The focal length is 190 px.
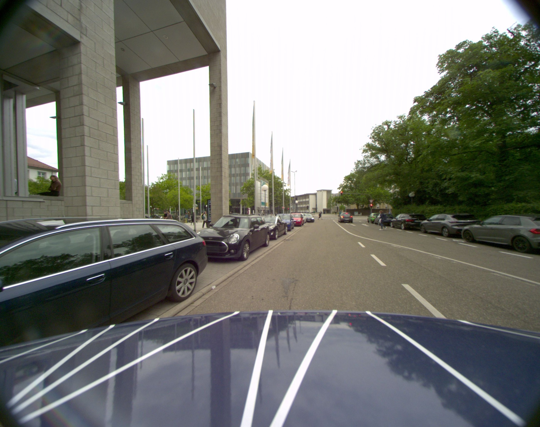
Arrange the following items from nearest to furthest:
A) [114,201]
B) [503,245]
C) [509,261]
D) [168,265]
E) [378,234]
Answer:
[168,265], [114,201], [509,261], [503,245], [378,234]

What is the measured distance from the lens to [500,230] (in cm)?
785

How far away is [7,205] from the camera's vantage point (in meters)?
4.46

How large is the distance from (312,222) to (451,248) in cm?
2223

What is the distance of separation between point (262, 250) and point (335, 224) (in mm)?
17933

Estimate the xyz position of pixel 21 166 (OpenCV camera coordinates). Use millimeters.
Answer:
(-6668, -1323, 5075)

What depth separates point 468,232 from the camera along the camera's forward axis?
9.70 m

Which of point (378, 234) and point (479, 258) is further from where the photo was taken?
point (378, 234)

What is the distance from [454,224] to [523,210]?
2.83 m

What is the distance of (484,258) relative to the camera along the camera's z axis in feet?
22.1

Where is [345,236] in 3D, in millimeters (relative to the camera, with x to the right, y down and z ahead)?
(5052, 1409, 12825)

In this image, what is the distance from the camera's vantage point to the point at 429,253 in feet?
24.6

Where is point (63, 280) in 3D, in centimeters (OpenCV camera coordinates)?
(-245, 76, 224)

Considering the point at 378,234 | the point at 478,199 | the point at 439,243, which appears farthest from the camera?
the point at 478,199

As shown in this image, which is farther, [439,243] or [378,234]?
[378,234]

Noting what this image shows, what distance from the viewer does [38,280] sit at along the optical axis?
2356 millimetres

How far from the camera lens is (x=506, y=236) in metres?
7.57

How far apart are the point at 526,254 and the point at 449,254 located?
2415 millimetres

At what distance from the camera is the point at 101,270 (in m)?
2.21

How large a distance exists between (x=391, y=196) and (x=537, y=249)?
22.9 metres

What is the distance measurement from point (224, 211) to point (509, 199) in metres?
19.3

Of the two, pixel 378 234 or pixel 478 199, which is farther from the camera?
pixel 478 199

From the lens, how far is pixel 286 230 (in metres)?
13.4
